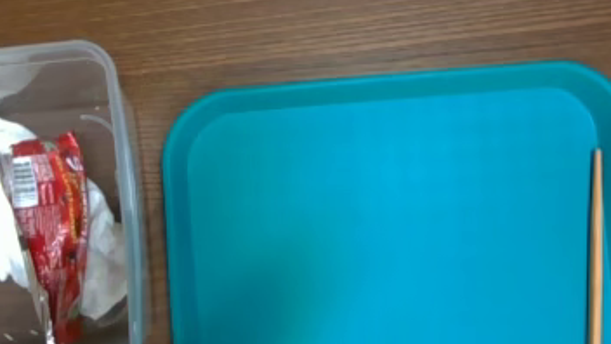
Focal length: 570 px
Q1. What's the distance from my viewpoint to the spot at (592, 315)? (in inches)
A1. The spot at (592, 315) sits about 15.4 inches away.

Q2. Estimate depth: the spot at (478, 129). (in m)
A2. The depth is 0.399 meters.

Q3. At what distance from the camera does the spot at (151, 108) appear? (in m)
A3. The camera is 0.386 meters from the spot at (151, 108).

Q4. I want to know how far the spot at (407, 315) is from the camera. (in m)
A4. That's 0.384 meters.

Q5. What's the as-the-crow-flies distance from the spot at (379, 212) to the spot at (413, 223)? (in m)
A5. About 0.024 meters.

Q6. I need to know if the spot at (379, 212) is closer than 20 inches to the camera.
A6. Yes

